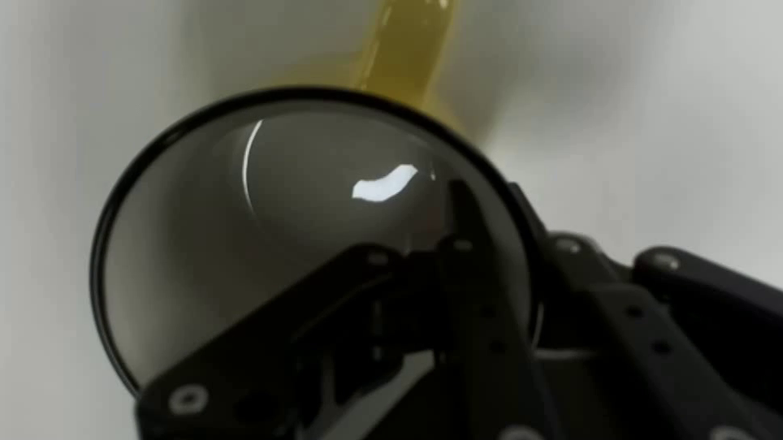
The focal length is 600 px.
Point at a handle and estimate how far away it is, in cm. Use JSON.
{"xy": [416, 15], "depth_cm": 17.3}
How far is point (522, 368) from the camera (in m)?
0.084
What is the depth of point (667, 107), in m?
0.179
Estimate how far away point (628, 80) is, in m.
0.177
